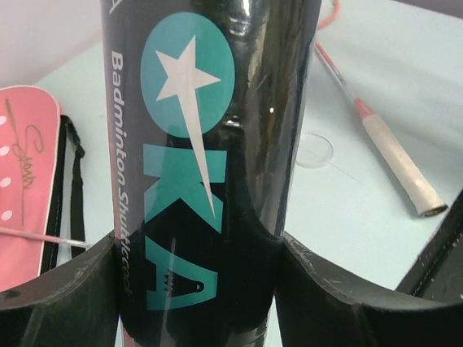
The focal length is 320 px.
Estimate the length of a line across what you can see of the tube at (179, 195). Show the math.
True size ≈ 5.8 cm
Edges: (113, 195), (287, 195)
Size in pixels = 287 - 113 = 174 px
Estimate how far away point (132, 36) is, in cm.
8.0
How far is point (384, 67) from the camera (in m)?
0.531
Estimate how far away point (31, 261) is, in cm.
40.6
